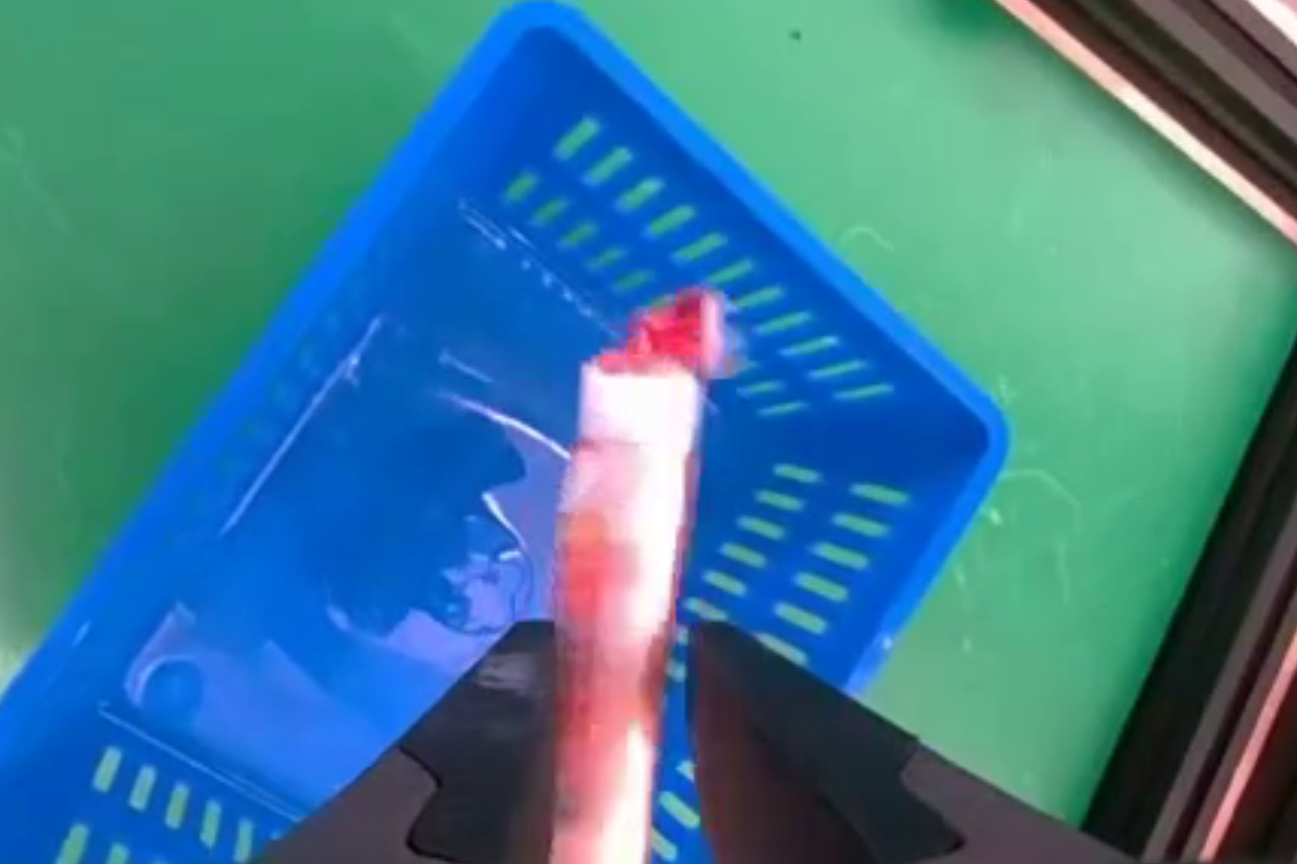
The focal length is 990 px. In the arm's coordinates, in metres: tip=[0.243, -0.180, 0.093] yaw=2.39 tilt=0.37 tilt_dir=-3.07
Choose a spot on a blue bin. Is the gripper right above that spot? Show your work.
Blue bin: pixel (492, 544)
Spot straight below the gripper: (647, 681)
Error right in the picture ≈ 0.003 m
Error up in the picture ≈ 0.003 m
Picture right, in the arm's axes = (cos(yaw), sin(yaw)) = (cos(2.39), sin(2.39)) = (-0.731, 0.683)
Picture up, in the arm's axes = (-sin(yaw), cos(yaw)) = (-0.683, -0.731)
Move = error right · picture right + error up · picture up = 0.003 · (-0.731, 0.683) + 0.003 · (-0.683, -0.731) = (-0.004, 0.000) m
Target = tip + move = (0.243, -0.180) + (-0.004, 0.000) = (0.239, -0.180) m
Distance to move = √((-0.004)² + 0.000²) = 0.004 m
Lined up (within 0.02 m)? 0.004 < 0.02, so yes
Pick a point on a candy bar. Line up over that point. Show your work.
Candy bar: pixel (619, 622)
Spot straight below the gripper: (647, 681)
Error right in the picture ≈ -0.006 m
Error up in the picture ≈ 0.008 m
Picture right, in the arm's axes = (cos(yaw), sin(yaw)) = (cos(2.39), sin(2.39)) = (-0.731, 0.683)
Picture up, in the arm's axes = (-sin(yaw), cos(yaw)) = (-0.683, -0.731)
Move = error right · picture right + error up · picture up = -0.006 · (-0.731, 0.683) + 0.008 · (-0.683, -0.731) = (-0.001, -0.010) m
Target = tip + move = (0.243, -0.180) + (-0.001, -0.010) = (0.242, -0.190) m
Distance to move = √((-0.001)² + (-0.010)²) = 0.010 m
Lined up already (within 0.02 m)? 0.010 < 0.02, so yes
